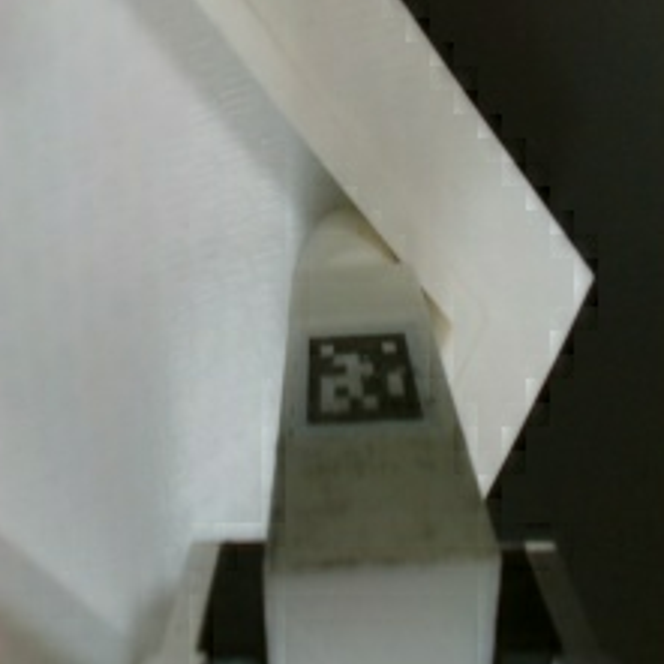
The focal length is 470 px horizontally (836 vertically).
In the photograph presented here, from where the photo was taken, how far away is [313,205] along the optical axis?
143 mm

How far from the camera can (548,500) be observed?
0.170 m

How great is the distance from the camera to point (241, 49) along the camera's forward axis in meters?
0.107

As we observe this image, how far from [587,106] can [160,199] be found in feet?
0.419

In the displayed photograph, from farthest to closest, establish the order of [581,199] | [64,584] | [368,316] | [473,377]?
[64,584] > [581,199] > [473,377] > [368,316]

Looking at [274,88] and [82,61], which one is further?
[82,61]

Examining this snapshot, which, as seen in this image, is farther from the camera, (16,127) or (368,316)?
(16,127)

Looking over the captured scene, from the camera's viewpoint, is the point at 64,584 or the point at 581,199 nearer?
the point at 581,199

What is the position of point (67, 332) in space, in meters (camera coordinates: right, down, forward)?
(-0.082, 0.000, 0.148)

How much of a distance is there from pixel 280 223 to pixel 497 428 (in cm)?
7.1

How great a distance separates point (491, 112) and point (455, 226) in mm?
35

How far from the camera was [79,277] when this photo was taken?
0.145 metres

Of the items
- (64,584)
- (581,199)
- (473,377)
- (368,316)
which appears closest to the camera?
(368,316)

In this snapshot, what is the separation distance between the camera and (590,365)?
0.159 m

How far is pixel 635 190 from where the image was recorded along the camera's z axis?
147 mm

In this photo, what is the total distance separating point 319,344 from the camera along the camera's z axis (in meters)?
0.088

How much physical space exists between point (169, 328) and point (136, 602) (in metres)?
0.061

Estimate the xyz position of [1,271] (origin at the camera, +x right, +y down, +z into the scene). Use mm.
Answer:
(-99, -10, 143)

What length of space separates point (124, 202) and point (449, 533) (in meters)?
0.115

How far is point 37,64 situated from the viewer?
0.430 ft

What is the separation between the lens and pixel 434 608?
60 millimetres

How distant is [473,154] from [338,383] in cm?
5.6

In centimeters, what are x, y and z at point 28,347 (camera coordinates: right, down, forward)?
(-9.4, 0.3, 14.9)
